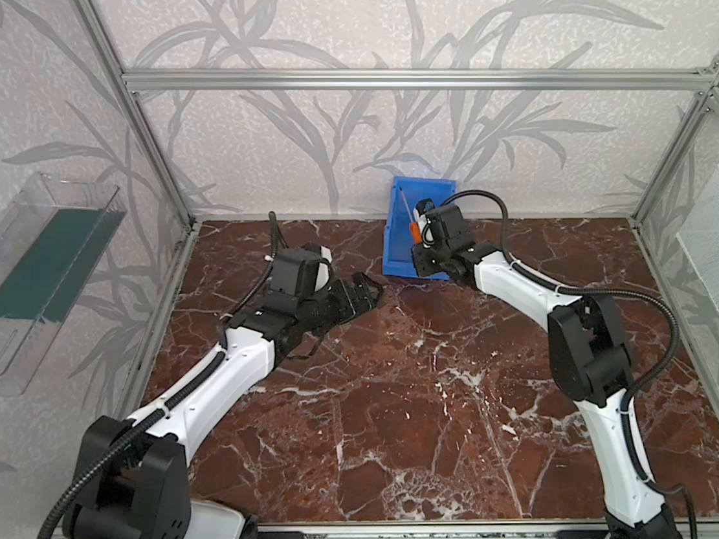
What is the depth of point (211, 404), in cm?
49.3
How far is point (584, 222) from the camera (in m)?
1.236
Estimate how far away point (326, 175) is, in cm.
118.0
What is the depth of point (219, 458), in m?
0.855
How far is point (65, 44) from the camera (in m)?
0.824
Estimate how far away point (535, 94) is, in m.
1.026
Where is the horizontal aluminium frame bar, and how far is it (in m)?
(132, 79), 0.955 m
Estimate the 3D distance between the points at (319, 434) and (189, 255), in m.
0.581
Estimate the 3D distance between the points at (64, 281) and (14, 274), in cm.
13.0
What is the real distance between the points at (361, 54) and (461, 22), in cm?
20.1
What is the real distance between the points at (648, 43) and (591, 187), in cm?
37.4
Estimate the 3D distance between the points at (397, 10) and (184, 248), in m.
0.776
